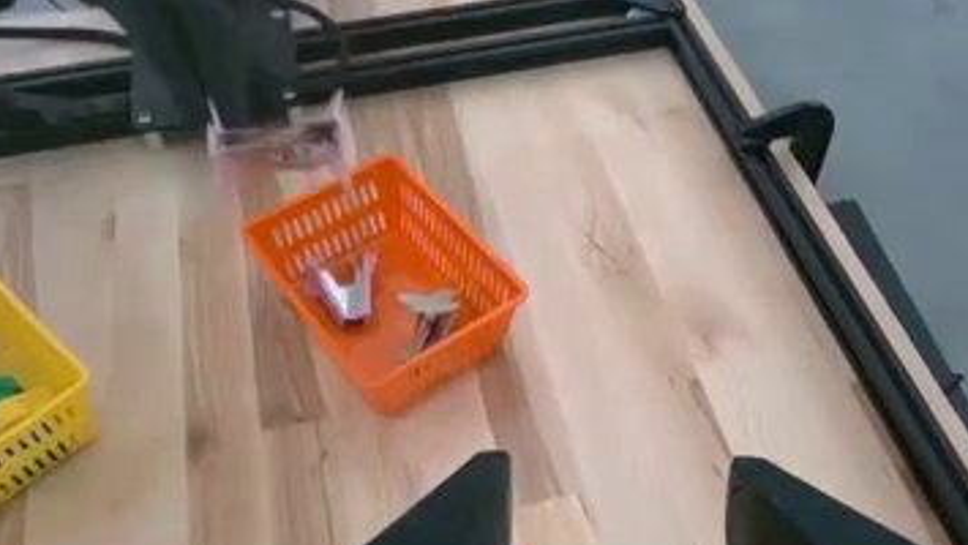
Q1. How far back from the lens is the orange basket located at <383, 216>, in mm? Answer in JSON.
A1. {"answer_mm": 598}

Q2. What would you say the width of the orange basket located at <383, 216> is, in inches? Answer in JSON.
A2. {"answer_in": 4.6}

